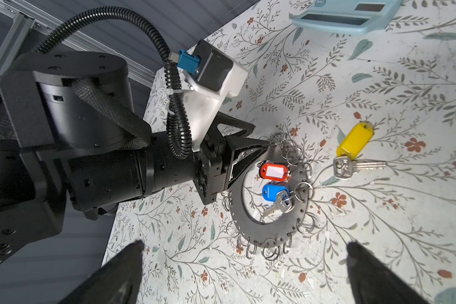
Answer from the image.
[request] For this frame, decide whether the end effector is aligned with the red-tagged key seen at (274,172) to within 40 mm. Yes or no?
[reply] No.
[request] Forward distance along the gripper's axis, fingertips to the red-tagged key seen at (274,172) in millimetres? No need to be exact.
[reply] 169
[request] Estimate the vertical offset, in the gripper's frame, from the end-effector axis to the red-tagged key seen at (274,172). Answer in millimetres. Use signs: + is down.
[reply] 81
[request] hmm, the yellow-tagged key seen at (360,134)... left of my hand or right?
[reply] right
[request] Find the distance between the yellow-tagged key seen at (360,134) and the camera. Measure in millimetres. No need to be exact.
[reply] 236
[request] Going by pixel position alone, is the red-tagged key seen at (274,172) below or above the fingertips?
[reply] Above.
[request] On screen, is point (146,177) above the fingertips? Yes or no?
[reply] Yes.
